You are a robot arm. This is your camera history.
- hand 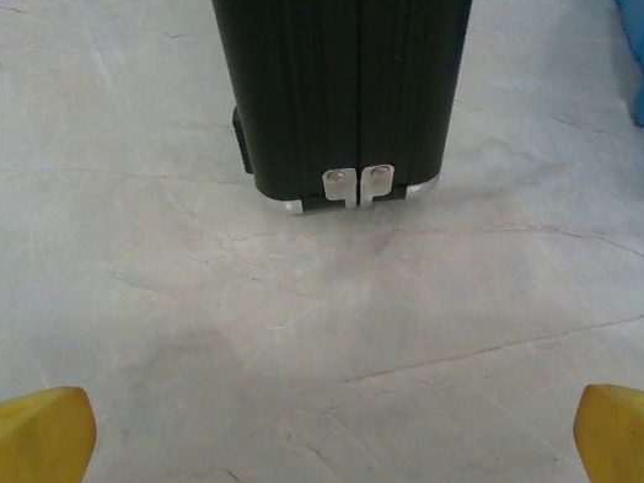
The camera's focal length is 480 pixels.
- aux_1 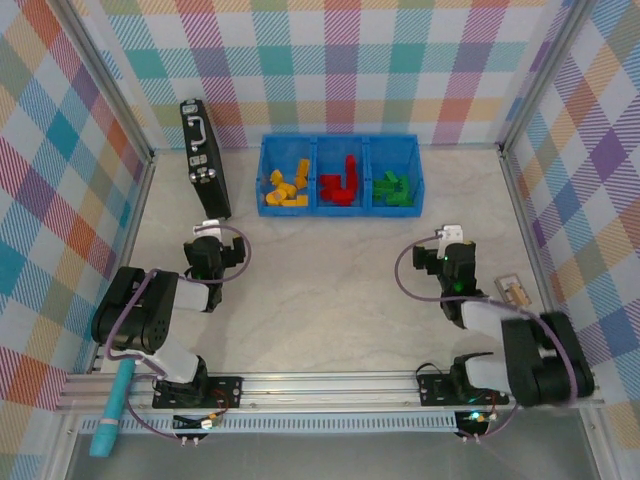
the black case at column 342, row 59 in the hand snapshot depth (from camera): 0.120 m
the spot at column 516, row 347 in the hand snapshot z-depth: 0.148 m
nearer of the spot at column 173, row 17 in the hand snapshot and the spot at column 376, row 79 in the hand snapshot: the spot at column 376, row 79 in the hand snapshot
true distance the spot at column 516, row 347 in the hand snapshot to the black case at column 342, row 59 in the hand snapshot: 0.100 m
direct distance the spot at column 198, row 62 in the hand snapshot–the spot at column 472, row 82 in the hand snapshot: 0.139 m
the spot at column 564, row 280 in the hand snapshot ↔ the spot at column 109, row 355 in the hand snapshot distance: 0.151 m
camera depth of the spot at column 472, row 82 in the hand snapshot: 0.228 m
